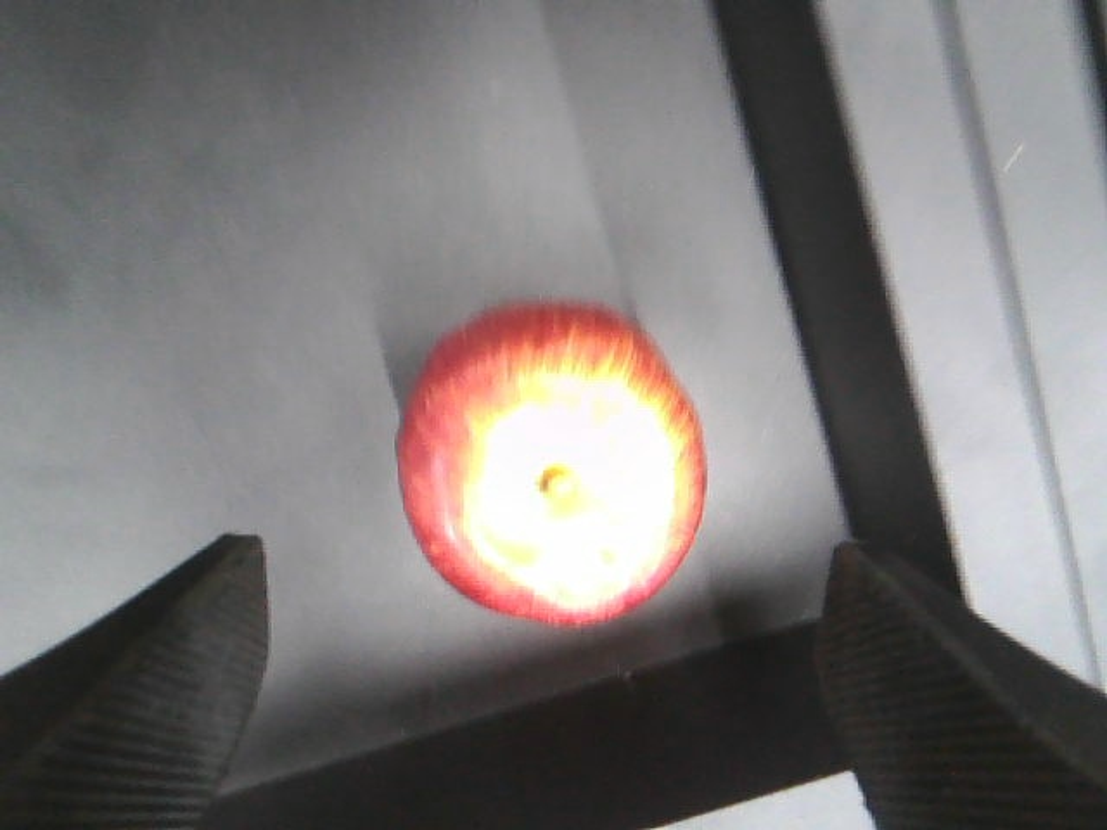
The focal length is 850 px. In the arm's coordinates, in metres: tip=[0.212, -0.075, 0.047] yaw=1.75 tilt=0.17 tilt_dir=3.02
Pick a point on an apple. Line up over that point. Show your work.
Apple: pixel (550, 440)
Going straight down, the gripper lands at: (535, 457)
Offset right in the picture ~ 0.004 m
Offset up in the picture ~ 0.003 m
Picture right, in the arm's axes = (cos(yaw), sin(yaw)) = (cos(1.75), sin(1.75)) = (-0.178, 0.984)
Picture up, in the arm's axes = (-sin(yaw), cos(yaw)) = (-0.984, -0.178)
Move = offset right * picture right + offset up * picture up = 0.004 * (-0.178, 0.984) + 0.003 * (-0.984, -0.178) = (-0.004, 0.003) m
New position = tip + move = (0.212, -0.075) + (-0.004, 0.003) = (0.208, -0.072) m
Distance to move = sqrt((-0.004)**2 + 0.003**2) = 0.005 m
Lined up before moving (within 0.02 m)? 0.005 < 0.02, so yes
